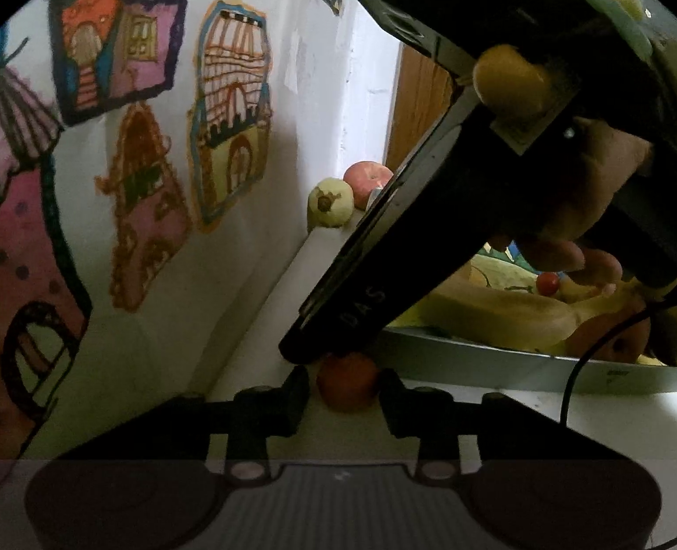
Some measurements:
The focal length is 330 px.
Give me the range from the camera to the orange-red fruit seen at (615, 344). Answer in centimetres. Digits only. 15
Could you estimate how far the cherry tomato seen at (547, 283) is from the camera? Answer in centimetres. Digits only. 27
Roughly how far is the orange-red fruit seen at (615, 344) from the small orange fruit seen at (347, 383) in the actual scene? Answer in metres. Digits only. 0.18
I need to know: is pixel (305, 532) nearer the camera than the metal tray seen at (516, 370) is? Yes
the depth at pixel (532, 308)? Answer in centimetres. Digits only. 15
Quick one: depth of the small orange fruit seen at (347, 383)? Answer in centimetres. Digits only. 15
